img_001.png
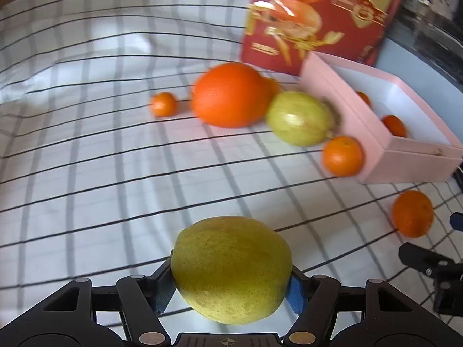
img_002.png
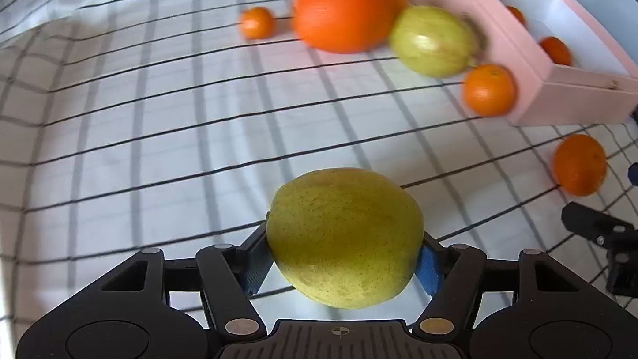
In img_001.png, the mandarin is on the right.
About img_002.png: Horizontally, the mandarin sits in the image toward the right.
